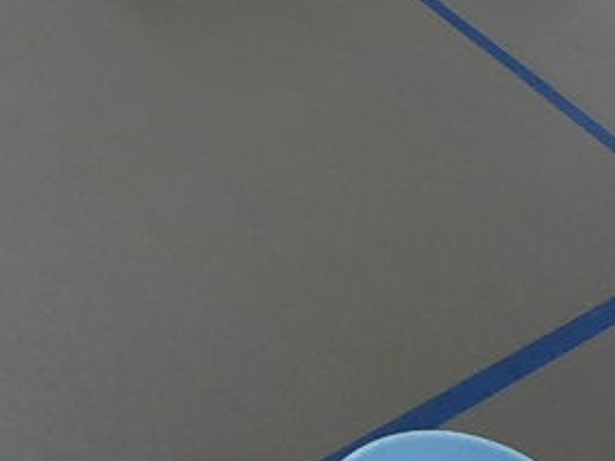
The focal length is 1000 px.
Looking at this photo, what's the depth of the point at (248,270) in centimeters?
39.9
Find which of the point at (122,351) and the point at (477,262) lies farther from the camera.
point at (477,262)
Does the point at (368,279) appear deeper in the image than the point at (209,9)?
nope
